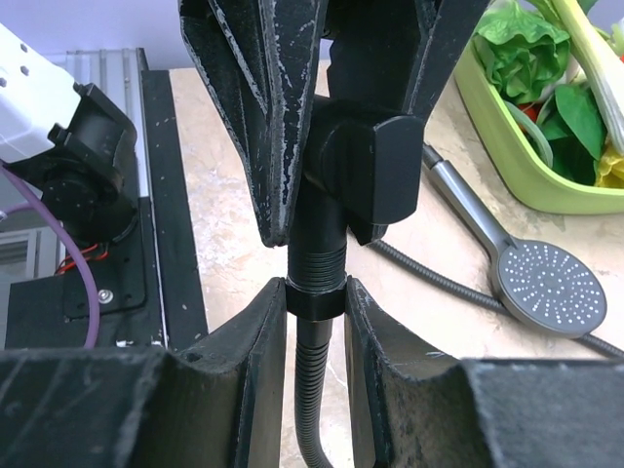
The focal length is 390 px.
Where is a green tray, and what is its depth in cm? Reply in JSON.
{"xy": [533, 184], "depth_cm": 46.2}
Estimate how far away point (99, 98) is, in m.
0.30
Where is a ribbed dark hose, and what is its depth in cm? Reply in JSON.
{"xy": [382, 248], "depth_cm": 42.8}
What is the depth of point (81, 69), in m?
0.51
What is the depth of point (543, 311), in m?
0.39
